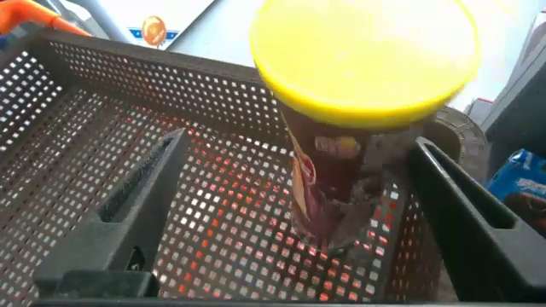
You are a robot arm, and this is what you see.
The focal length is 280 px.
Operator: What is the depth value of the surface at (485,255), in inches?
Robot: 3.0 in
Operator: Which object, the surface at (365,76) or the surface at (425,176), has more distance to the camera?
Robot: the surface at (425,176)
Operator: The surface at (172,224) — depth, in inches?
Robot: 11.9 in
